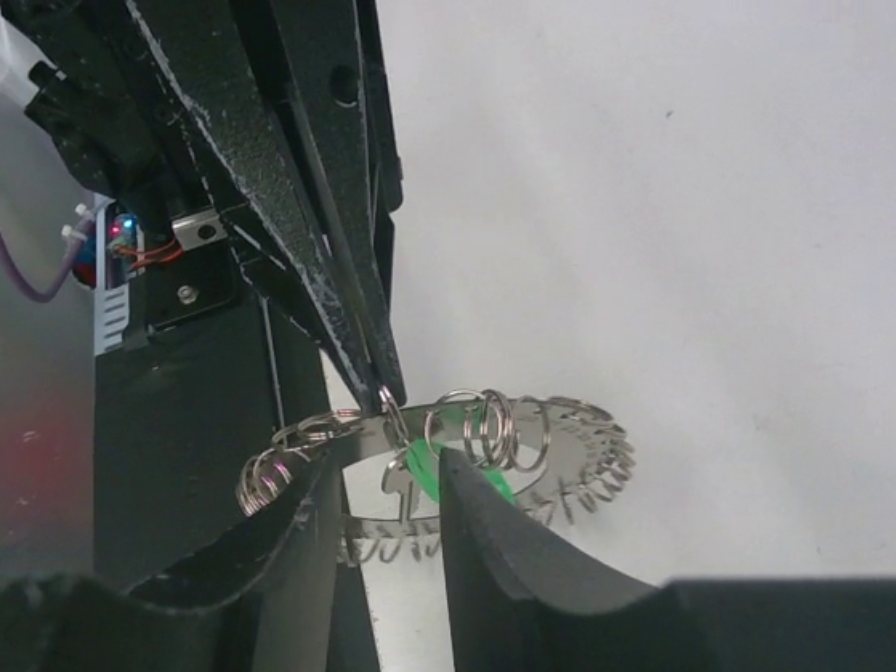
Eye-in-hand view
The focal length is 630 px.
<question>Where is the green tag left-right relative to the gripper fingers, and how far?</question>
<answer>right 0.4 inches</answer>
